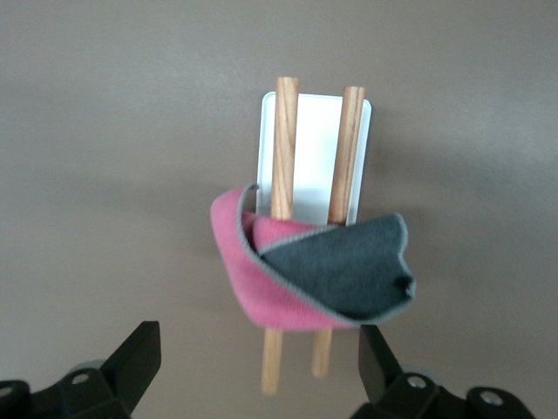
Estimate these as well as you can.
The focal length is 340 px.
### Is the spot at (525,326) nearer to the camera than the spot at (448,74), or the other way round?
spot at (448,74)

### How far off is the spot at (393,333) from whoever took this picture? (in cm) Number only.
39.2

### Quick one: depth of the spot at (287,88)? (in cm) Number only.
21.7

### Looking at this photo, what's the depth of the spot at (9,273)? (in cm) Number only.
41.5

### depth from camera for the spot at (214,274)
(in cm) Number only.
39.3

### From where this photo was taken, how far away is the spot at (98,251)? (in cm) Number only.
39.8

